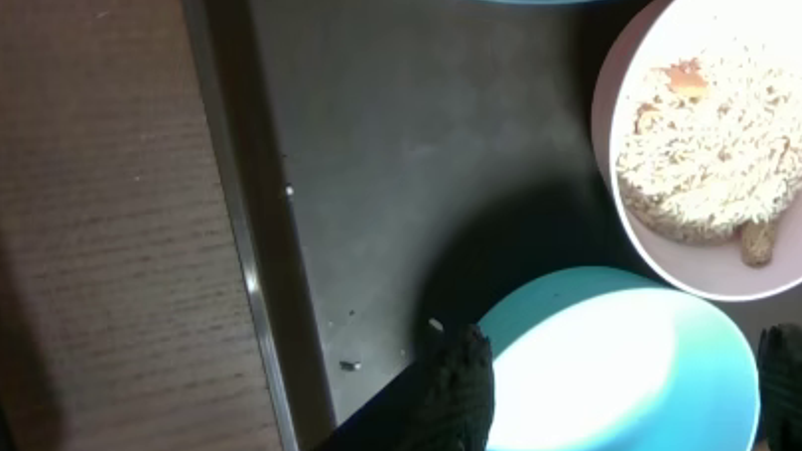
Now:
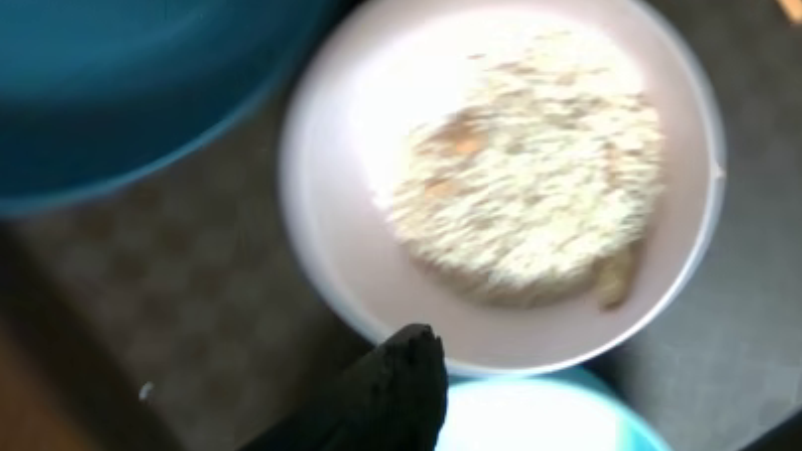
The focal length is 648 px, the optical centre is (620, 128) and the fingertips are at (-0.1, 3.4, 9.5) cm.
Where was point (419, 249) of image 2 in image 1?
[616, 158]
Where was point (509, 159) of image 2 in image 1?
[717, 115]
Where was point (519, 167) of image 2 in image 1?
[722, 125]
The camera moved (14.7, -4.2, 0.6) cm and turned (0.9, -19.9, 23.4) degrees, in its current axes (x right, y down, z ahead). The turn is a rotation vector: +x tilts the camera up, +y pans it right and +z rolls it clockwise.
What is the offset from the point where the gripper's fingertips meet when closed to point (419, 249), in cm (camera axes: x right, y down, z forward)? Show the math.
In image 1: (616, 158)
Lens distortion: small
Without the rotation = (616, 158) rotated by (-0.9, 19.9, -23.4) degrees = (859, 122)
Parallax in x = 859 - 419 = 440 px
Pixels from centre = 859 - 620 = 239 px
Depth = (focal length * move right - pixels from centre * move ahead) / parallax = (648 * 14.7 - 239 * 0.6) / 440 = (9525.6 - 143.4) / 440 = 9382.2 / 440 = 21.3 cm
Right of the camera = (x - centre x) * depth / focal length = (419 - 620) * 21.3 / 648 = -6.6 cm
Down from the camera = (y - centre y) * depth / focal length = (249 - 128) * 21.3 / 648 = 4.0 cm
Offset = (right, down, depth) - fingertips = (-6.6, 4.0, 21.3) - (-0.1, 3.4, 9.5) = (-6.5, 0.6, 11.8) cm
Would the fingertips close on that exact spot? no
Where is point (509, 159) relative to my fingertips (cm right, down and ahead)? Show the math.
In image 1: (717, 115)
Lens distortion: small
Without the rotation = (717, 115) rotated by (-0.9, 19.9, -23.4) degrees = (950, 33)
Parallax in x = 950 - 509 = 441 px
Pixels from centre = 950 - 620 = 330 px
Depth = (focal length * move right - pixels from centre * move ahead) / parallax = (648 * 14.7 - 330 * 0.6) / 441 = (9525.6 - 198) / 441 = 9327.6 / 441 = 21.2 cm
Right of the camera = (x - centre x) * depth / focal length = (509 - 620) * 21.2 / 648 = -3.6 cm
Down from the camera = (y - centre y) * depth / focal length = (159 - 128) * 21.2 / 648 = 1.0 cm
Offset = (right, down, depth) - fingertips = (-3.6, 1.0, 21.2) - (-0.1, 3.4, 9.5) = (-3.5, -2.4, 11.7) cm
Would the fingertips close on that exact spot? no
